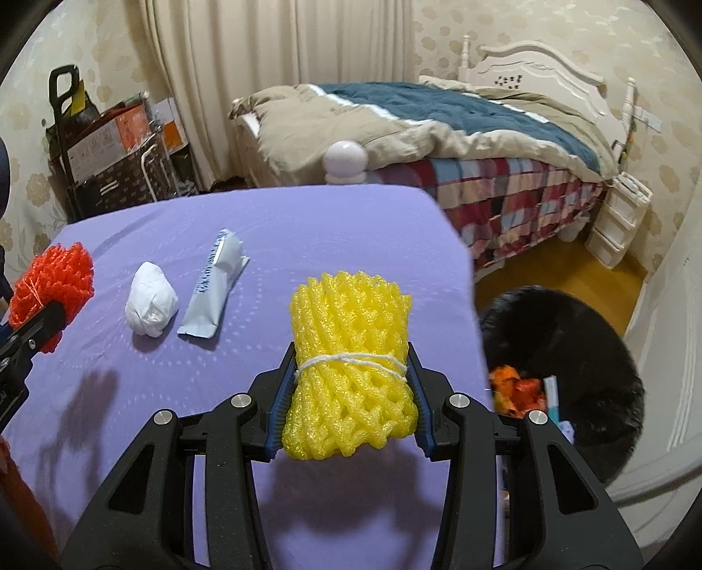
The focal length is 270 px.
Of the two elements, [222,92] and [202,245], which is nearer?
[202,245]

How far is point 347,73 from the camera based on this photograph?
1649 mm

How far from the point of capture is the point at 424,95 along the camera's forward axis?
0.920 metres

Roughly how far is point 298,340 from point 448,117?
573 millimetres

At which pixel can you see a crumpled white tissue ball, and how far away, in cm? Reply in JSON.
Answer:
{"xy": [152, 305], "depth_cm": 16.1}

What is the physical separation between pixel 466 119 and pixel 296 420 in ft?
2.396

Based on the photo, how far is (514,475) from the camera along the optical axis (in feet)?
0.174

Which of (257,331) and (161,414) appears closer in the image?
(161,414)

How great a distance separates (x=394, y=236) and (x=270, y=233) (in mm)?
124

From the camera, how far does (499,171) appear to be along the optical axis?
1.791 ft

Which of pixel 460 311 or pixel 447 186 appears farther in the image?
pixel 447 186

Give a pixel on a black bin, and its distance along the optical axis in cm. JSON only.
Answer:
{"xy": [571, 351], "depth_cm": 28.4}

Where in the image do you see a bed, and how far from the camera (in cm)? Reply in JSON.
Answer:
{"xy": [439, 123], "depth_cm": 41.4}

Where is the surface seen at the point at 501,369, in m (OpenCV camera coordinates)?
(0.205, 0.119, 0.316)

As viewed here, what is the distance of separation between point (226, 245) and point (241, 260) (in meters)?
0.034

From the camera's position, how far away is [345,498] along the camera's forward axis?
0.104 metres

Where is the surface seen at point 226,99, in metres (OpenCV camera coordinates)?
(-0.842, -1.233, 1.367)

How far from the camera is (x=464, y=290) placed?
20.1 cm

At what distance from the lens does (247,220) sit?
286 mm

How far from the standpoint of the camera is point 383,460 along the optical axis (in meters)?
0.118
